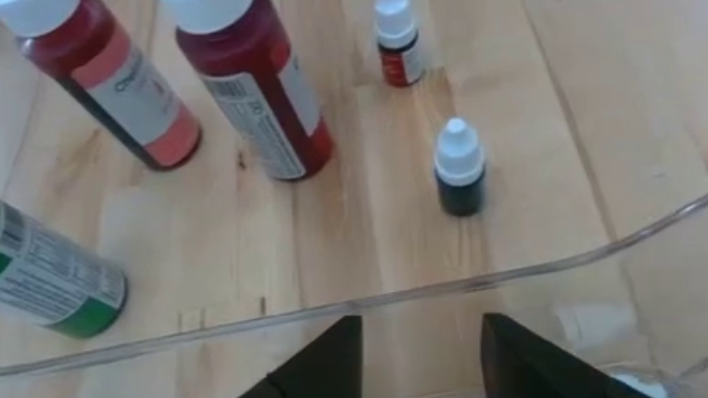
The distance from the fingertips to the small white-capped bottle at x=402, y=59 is 15.7 cm.
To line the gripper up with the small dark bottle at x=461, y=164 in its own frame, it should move 1.8 cm right and 2.4 cm up.
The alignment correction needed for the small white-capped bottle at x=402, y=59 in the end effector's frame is 0.1 cm left and 6.0 cm up.
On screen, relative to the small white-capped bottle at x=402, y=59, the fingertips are lower.
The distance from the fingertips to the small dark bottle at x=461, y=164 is 8.5 cm.
